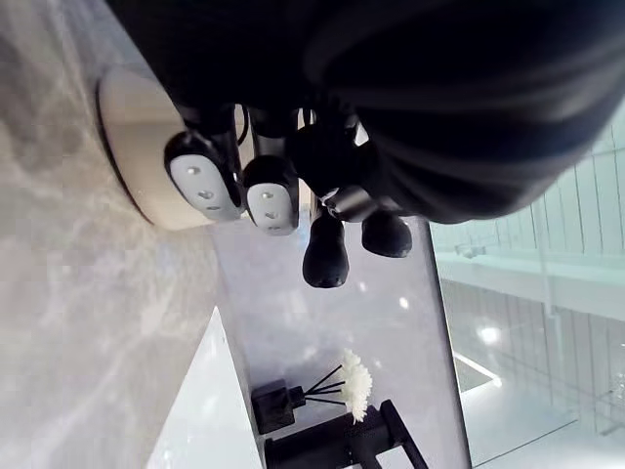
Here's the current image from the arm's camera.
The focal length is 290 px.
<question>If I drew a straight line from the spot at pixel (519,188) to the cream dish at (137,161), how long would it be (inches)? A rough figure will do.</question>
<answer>I get 5 in.</answer>
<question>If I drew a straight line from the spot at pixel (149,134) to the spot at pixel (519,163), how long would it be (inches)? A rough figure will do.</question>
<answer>I get 5 in.</answer>
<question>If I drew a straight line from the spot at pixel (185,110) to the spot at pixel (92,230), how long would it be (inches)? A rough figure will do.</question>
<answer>I get 2 in.</answer>
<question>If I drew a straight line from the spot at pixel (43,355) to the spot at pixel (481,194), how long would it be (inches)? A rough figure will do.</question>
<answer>I get 4 in.</answer>
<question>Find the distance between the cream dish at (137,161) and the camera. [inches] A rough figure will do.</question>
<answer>That's 5 in.</answer>
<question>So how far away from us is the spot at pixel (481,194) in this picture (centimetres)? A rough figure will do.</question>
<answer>The camera is 6 cm from the spot at pixel (481,194).</answer>
